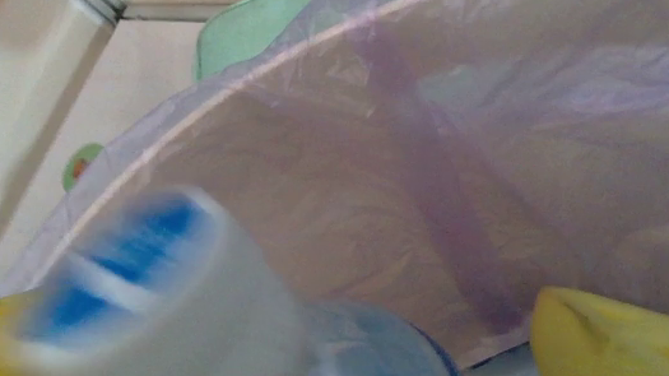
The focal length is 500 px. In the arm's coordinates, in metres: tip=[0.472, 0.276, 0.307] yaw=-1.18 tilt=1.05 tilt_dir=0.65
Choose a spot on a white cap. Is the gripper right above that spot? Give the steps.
White cap: at (175, 335)
Where the gripper would land: (313, 310)
Offset right in the picture ≈ -0.008 m
Offset up in the picture ≈ -0.009 m
Picture right, in the arm's axes = (cos(yaw), sin(yaw)) = (cos(-1.18), sin(-1.18)) = (0.381, -0.925)
Picture up, in the arm's axes = (-sin(yaw), cos(yaw)) = (0.925, 0.381)
Move = offset right × picture right + offset up × picture up = -0.008 × (0.381, -0.925) + (-0.009) × (0.925, 0.381) = (-0.011, 0.004) m
Target = tip + move = (0.472, 0.276) + (-0.011, 0.004) = (0.461, 0.280) m
Length of the move = √((-0.011)² + 0.004²) = 0.012 m
Lined up (within 0.02 m)? 0.012 < 0.02, so yes
